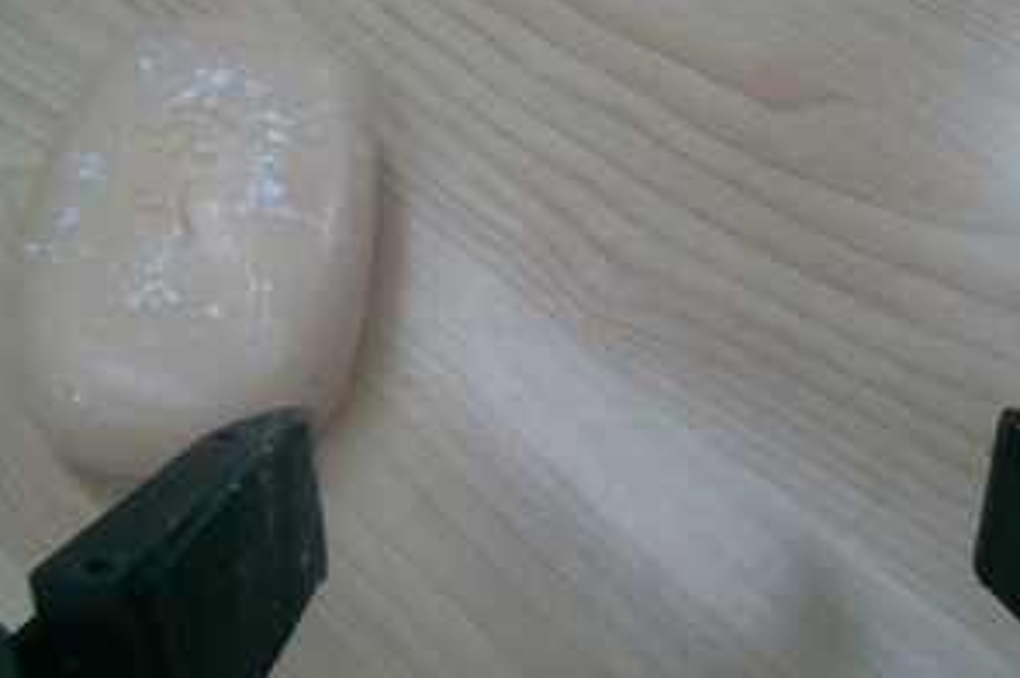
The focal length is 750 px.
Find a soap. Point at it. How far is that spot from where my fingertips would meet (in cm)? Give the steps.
Where the fingertips would meet: at (649, 444), depth ≈ 11.2 cm
Soap: at (195, 254), depth ≈ 11.5 cm
Forward = object depth - fingertip depth = 11.5 - 11.2 = 0.3 cm
Right of the fingertips ≈ -7.0 cm
Down from the fingertips ≈ -2.9 cm
Total distance = √(forward² + right² + down²) = √(0.3² + (-7.0)² + (-2.9)²) = 7.6 cm
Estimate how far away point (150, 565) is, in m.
0.061
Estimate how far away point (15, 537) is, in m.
0.126
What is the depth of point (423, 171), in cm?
15.6
